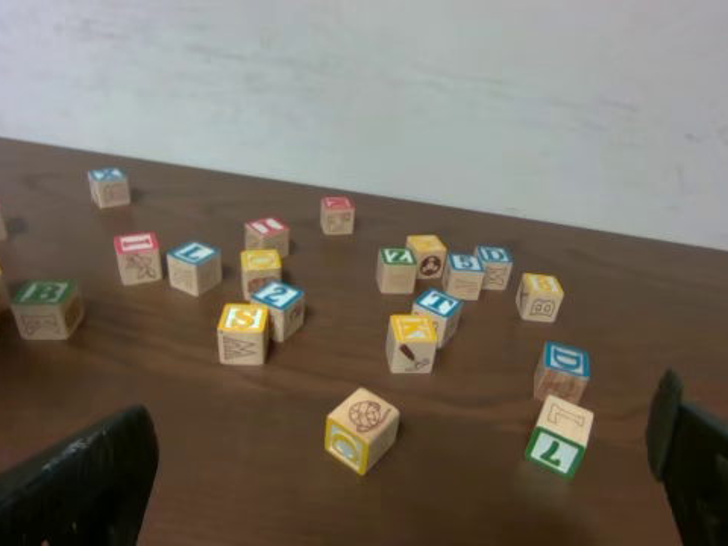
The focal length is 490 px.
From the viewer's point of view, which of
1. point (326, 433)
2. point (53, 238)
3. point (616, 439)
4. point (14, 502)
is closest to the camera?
point (14, 502)

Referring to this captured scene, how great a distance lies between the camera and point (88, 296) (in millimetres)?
395

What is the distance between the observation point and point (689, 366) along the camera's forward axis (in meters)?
0.39

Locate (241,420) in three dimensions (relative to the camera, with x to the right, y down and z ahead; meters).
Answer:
(-0.073, 0.089, 0.304)

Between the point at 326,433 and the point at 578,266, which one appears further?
the point at 578,266

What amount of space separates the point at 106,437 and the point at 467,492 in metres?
0.23

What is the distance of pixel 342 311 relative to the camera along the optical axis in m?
0.41

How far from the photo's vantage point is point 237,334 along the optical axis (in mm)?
330

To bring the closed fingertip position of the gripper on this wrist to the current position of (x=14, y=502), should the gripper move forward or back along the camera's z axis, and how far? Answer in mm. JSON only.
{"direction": "back", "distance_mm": 30}

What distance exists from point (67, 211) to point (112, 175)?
0.182 feet

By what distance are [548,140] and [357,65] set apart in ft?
0.77

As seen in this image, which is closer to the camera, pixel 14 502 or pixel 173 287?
pixel 14 502

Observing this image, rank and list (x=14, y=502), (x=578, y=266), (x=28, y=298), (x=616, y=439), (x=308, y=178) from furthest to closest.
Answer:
(x=308, y=178) > (x=578, y=266) > (x=28, y=298) > (x=616, y=439) > (x=14, y=502)

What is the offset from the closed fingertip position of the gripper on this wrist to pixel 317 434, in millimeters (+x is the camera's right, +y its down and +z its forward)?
(-34, 63, 204)

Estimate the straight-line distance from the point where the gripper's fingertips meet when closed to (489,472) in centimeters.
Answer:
21.8

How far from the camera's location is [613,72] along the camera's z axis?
51.2 centimetres

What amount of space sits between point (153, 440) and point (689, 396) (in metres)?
0.39

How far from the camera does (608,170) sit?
0.56 meters

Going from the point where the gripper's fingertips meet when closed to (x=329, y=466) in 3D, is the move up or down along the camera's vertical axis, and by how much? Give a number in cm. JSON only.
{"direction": "down", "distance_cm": 7.5}

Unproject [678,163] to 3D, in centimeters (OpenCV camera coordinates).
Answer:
(37.0, -12.9, 54.8)

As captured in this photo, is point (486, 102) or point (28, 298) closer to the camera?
point (28, 298)

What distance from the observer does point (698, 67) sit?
0.50 m

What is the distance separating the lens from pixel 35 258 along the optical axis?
43.2cm

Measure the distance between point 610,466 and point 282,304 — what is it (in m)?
0.24

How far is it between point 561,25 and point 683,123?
0.18 metres

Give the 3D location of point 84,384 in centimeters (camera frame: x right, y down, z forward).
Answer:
(-17.4, 7.0, 31.9)

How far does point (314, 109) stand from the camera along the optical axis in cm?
58.1
